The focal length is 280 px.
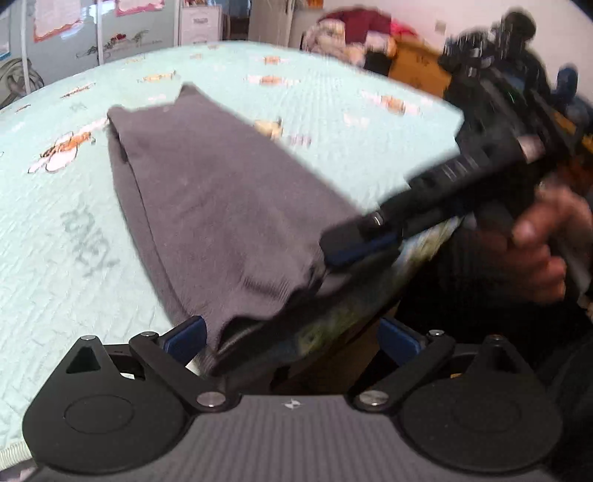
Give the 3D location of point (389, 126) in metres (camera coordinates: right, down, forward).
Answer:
(0.200, -0.264, 0.511)

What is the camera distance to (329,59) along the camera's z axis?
3.501 ft

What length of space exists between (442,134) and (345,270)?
1.791 ft

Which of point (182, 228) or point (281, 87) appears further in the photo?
point (281, 87)

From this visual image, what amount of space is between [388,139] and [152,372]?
20.01 inches

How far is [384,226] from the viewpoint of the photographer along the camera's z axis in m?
0.178

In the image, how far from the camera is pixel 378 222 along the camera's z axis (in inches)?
6.94

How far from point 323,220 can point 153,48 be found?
2.493 meters

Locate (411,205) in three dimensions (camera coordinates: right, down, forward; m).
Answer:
(0.076, -0.031, 0.166)

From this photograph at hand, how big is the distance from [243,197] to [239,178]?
0.026 meters

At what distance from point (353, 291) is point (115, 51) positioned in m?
2.524

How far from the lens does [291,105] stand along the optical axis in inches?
20.77

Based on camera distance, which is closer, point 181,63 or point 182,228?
point 182,228

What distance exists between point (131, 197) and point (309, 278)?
0.219 m

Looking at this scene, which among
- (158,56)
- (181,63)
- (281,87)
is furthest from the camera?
(158,56)

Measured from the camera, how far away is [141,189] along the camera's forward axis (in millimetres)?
251

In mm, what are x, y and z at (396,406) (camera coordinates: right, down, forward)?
(27, 40, 61)

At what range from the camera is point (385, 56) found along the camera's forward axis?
1.306 meters

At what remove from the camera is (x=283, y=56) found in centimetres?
100.3

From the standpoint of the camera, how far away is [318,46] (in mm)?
1495

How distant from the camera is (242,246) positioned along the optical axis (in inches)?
7.76

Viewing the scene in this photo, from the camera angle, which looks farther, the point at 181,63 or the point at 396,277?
the point at 181,63

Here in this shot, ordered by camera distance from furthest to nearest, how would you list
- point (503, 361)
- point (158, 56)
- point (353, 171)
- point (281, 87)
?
point (158, 56) → point (281, 87) → point (353, 171) → point (503, 361)
